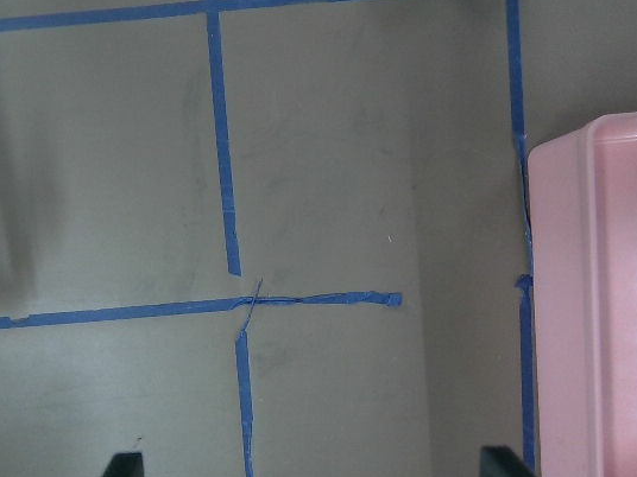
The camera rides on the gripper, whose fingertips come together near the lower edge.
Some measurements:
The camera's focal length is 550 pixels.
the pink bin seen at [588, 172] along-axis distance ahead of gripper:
198mm.
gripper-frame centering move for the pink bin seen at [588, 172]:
Right: 192mm; up: 98mm.
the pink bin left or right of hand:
Right.
